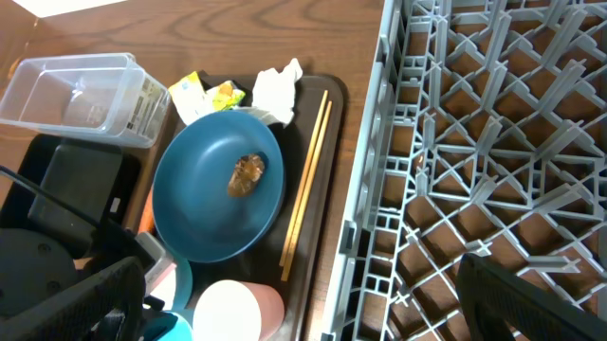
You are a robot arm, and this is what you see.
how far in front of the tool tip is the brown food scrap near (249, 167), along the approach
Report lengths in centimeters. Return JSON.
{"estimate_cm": 30.5}
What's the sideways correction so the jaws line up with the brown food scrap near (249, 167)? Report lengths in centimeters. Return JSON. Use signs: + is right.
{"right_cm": -7.0}
